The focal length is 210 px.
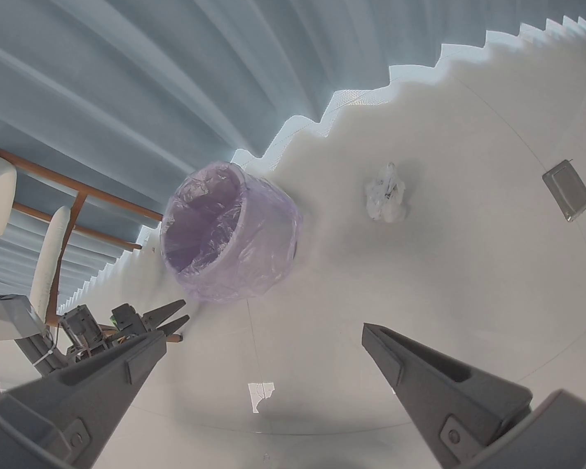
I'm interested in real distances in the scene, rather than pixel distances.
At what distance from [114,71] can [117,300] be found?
3.442 feet

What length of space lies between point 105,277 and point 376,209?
4.846 feet

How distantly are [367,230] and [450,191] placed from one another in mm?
203

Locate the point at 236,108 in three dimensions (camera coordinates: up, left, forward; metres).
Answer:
(0.334, 0.142, 0.497)

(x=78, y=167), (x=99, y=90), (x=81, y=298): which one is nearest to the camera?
(x=99, y=90)

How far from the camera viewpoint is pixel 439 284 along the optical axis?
0.368m

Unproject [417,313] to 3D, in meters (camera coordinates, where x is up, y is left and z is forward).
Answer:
(-0.150, -0.241, 0.371)

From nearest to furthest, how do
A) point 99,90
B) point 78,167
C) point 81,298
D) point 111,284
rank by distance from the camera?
1. point 99,90
2. point 78,167
3. point 111,284
4. point 81,298

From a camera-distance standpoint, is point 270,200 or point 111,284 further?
point 111,284

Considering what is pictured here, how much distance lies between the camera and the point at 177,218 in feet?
1.327

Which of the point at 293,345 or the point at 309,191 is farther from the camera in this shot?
the point at 309,191

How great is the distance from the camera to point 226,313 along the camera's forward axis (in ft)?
1.826

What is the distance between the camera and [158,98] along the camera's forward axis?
432mm

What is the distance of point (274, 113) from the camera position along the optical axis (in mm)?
604

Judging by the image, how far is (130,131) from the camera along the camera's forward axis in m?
0.422

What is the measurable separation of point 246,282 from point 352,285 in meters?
0.225

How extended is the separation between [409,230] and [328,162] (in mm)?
277

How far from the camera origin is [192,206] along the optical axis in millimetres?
416

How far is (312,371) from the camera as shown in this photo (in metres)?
0.416

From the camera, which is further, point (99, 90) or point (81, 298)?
point (81, 298)

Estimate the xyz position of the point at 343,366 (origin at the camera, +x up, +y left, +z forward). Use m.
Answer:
(-0.267, -0.109, 0.395)

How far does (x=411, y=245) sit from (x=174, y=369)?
77.5cm

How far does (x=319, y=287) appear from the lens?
0.474 metres
